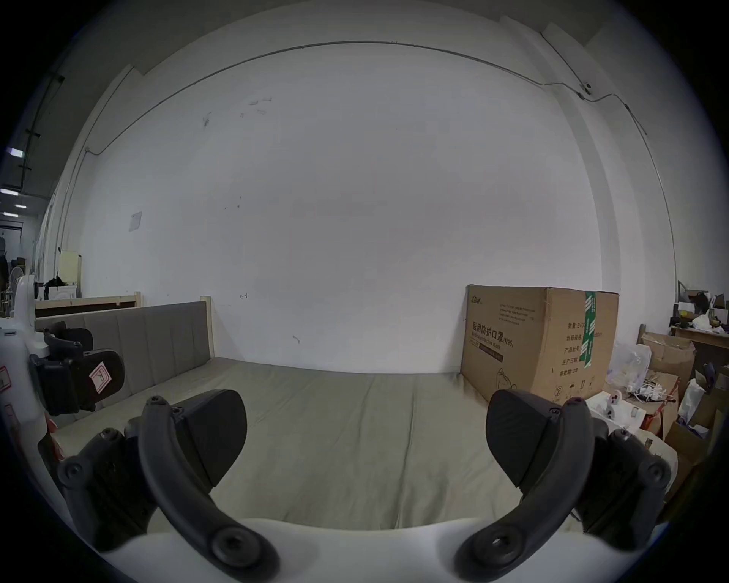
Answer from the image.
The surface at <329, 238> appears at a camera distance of 1.109 m.
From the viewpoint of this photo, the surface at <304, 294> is 1.122 m away.
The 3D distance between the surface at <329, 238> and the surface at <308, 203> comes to 0.240 m.
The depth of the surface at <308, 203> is 1.104 m.
